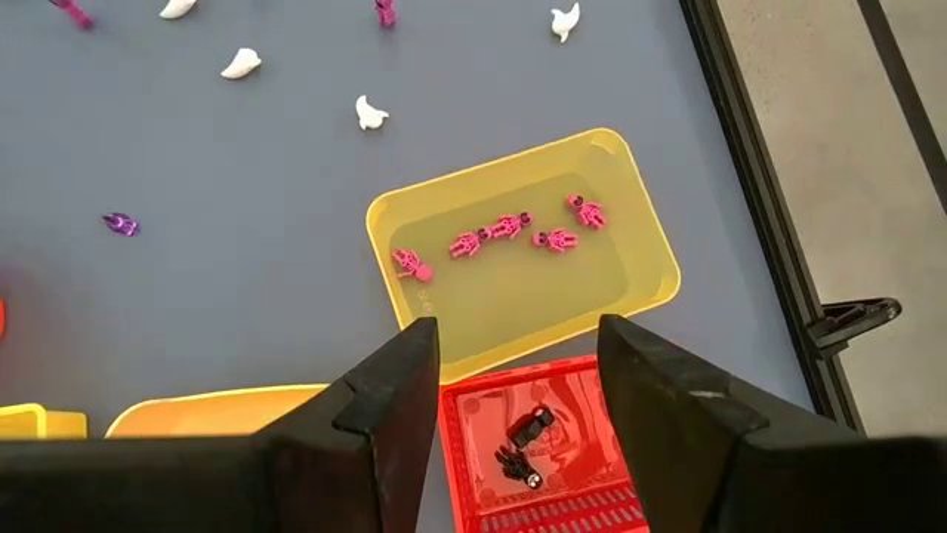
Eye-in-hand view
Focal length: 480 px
Prompt: If the robot shifts sideways to the camera's left, does it go toward or away from the white ghost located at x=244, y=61?
A) away from
B) toward
Response: B) toward

Prompt: After turning this image 90 degrees to the left, is the white ghost in the top or bottom half?
A) bottom
B) top
Response: A) bottom

